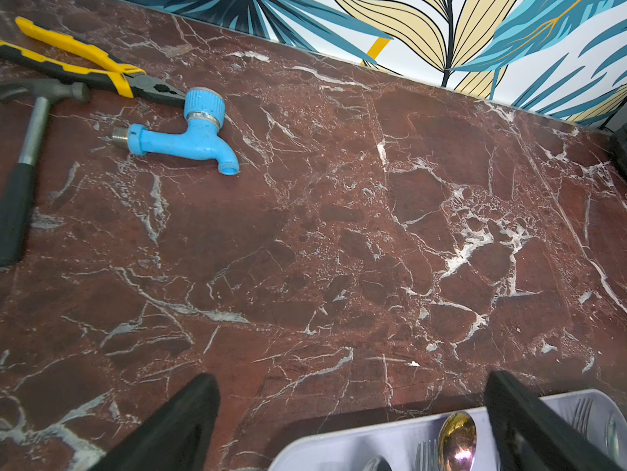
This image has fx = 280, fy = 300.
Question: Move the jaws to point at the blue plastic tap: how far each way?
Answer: 16.5 centimetres to the left / 3.4 centimetres up

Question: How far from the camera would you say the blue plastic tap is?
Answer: 27.7 centimetres

